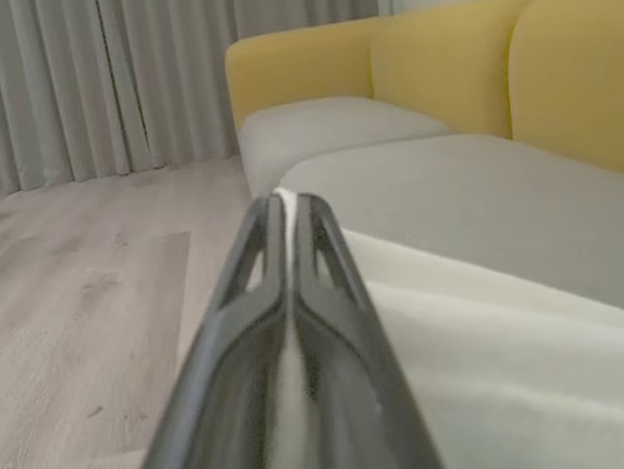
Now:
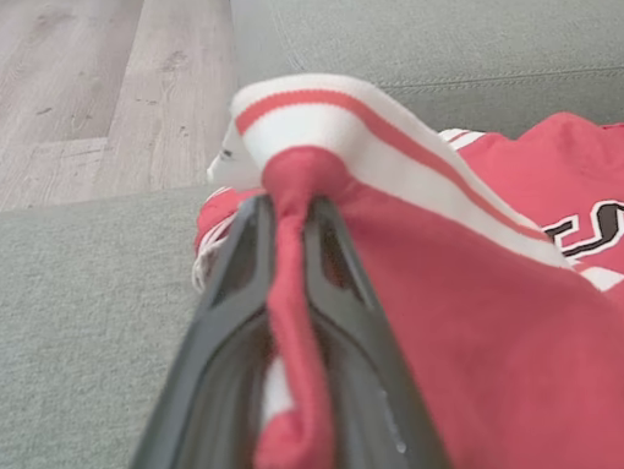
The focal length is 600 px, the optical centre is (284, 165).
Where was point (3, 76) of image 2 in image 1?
[49, 366]
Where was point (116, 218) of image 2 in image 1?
out of view
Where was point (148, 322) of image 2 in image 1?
out of view
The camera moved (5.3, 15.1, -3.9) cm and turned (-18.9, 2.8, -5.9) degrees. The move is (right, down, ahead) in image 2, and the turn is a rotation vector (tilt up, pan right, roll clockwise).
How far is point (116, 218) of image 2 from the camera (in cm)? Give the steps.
In image 1: out of view, so can't triangulate
Estimated depth ≈ 29.0 cm
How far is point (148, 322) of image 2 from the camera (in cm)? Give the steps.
In image 1: out of view, so can't triangulate
Estimated depth ≈ 21.5 cm
